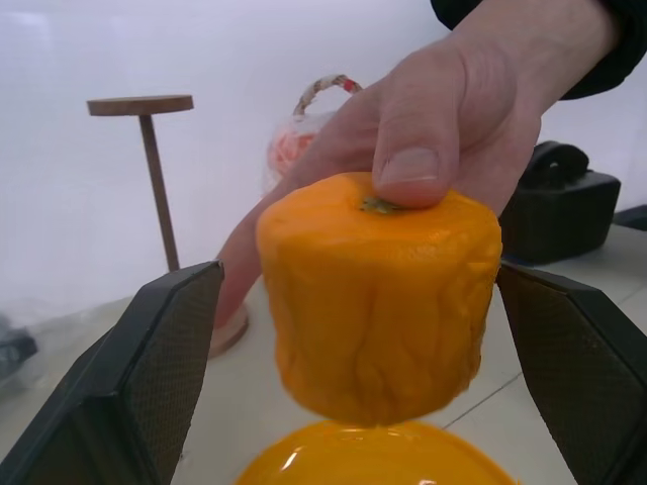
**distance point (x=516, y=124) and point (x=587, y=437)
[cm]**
~10.2 centimeters

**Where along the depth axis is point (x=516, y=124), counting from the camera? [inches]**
~5.4 inches

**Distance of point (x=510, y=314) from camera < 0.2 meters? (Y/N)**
Y

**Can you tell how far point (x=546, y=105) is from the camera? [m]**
~0.146 meters

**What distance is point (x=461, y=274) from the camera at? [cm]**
~7.7 centimeters

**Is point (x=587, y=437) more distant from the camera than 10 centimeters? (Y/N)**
N

